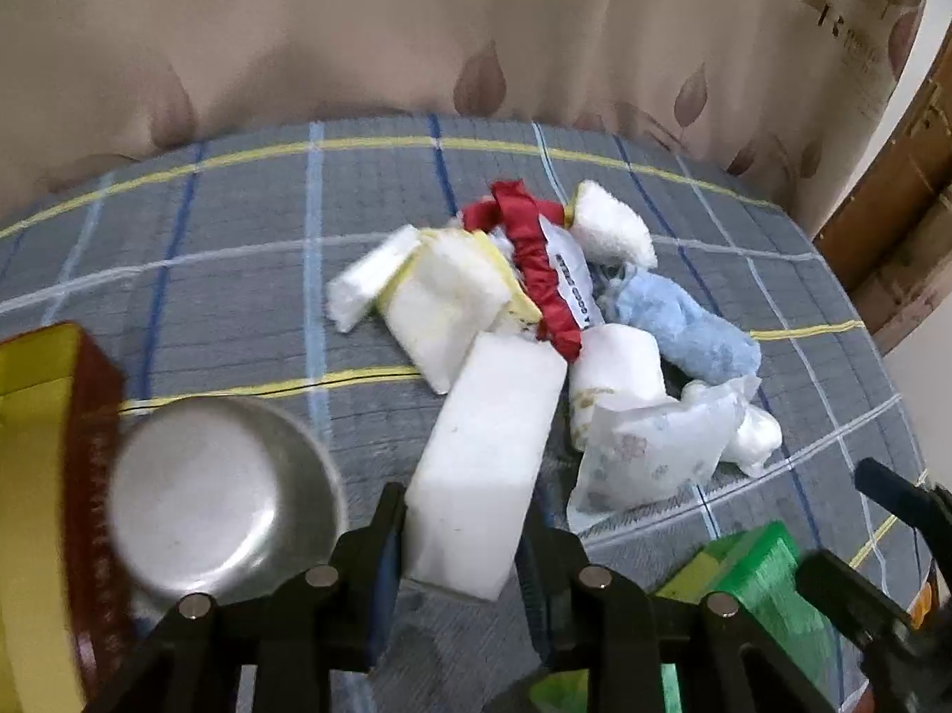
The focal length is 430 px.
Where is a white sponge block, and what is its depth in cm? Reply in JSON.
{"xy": [470, 491], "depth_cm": 8.7}
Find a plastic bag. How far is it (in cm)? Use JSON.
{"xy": [644, 451], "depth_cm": 16.5}
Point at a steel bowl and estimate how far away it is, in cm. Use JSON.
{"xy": [222, 491], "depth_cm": 14.3}
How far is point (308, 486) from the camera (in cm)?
17.3
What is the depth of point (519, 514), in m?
0.09
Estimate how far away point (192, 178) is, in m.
0.28
